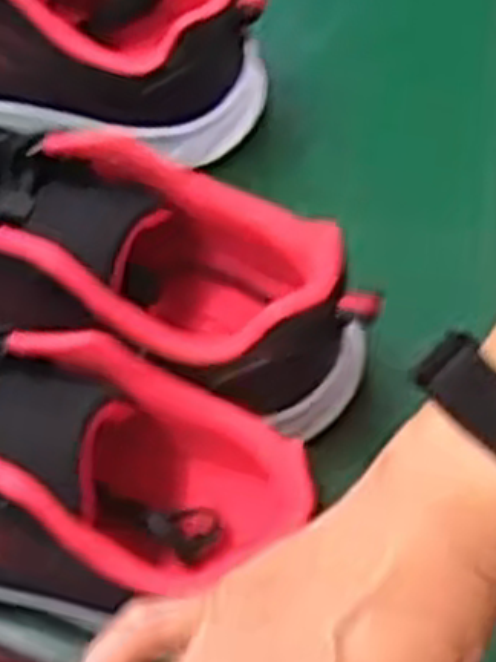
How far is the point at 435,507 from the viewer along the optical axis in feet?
1.092

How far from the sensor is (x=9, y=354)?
17.04 inches

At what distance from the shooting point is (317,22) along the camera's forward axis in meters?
0.637

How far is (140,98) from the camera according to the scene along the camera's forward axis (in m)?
0.543

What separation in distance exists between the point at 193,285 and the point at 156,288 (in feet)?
0.052

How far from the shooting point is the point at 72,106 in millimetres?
553

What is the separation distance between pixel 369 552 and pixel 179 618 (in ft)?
0.193

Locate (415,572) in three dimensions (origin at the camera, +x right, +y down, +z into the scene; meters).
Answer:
(0.046, 0.067, 0.332)

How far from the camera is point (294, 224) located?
473 mm

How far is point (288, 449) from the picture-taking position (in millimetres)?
424

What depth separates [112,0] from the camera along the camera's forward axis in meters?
0.577

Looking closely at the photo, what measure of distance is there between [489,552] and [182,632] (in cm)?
9.0

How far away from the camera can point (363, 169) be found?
1.928 feet

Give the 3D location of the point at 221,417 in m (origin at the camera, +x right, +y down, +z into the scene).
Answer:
(-0.010, 0.032, 0.445)

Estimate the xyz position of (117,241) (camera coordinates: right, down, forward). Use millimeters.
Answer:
(-54, -37, 496)

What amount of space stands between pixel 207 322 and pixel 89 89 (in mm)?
117
